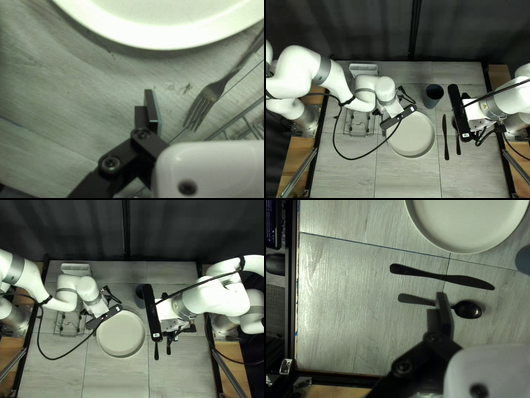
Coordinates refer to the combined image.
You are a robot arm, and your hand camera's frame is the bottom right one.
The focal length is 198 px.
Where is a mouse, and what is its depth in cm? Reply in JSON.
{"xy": [273, 263], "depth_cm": 82.1}
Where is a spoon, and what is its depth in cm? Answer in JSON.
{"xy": [468, 309], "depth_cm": 45.7}
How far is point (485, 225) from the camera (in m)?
0.412
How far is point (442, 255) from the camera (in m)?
0.423
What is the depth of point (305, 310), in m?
0.423
